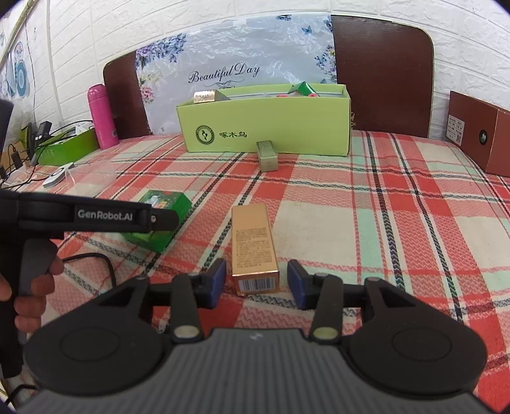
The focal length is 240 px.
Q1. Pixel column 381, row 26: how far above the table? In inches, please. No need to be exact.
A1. 9

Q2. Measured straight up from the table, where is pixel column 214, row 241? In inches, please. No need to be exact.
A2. 0

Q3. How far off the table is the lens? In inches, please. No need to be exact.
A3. 6

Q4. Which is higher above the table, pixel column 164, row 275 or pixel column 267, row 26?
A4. pixel column 267, row 26

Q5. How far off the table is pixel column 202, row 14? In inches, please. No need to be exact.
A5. 11

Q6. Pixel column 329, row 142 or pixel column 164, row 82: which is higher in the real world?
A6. pixel column 164, row 82

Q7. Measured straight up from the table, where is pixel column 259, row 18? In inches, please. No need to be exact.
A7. 10

